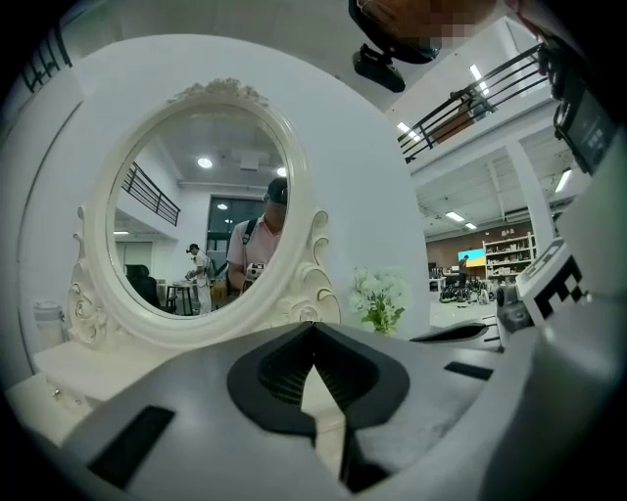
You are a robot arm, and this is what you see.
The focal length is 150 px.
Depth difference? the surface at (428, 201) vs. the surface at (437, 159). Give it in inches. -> 45.3in
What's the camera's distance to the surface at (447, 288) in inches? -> 162.7in
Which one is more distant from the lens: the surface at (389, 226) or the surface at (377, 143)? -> the surface at (377, 143)
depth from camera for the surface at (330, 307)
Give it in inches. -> 12.1in
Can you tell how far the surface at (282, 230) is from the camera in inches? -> 11.7in
